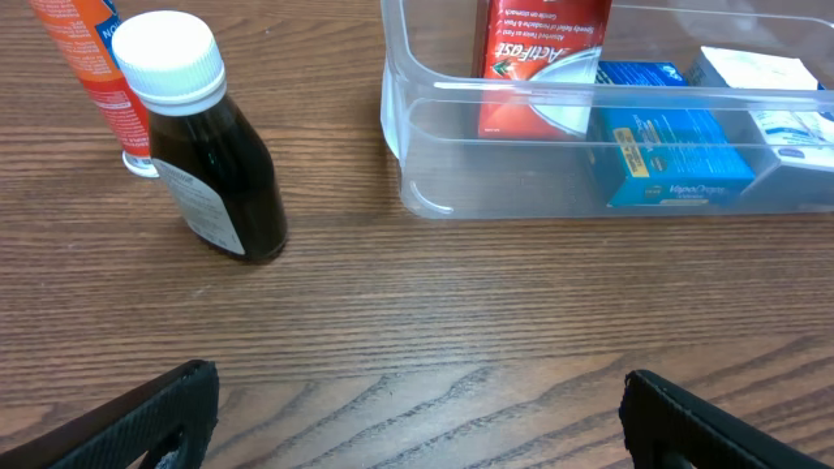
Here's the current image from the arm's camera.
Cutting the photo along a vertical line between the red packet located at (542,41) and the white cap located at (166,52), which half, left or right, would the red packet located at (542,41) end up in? right
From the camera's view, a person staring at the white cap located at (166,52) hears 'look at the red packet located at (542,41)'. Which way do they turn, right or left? right
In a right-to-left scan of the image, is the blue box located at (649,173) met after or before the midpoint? before
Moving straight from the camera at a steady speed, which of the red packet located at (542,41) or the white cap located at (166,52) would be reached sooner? the white cap
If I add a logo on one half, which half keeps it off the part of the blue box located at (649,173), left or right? left
